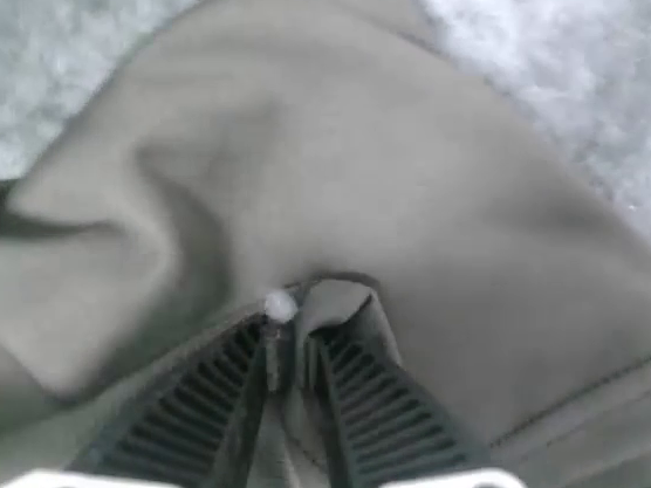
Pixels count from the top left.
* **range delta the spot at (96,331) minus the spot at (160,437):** 4.2 centimetres
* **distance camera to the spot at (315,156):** 13.7 centimetres
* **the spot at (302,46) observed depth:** 13.1 centimetres
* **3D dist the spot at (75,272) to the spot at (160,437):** 5.8 centimetres
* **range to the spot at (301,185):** 13.9 centimetres
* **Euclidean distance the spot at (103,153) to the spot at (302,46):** 5.6 centimetres
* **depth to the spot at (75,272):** 13.3 centimetres
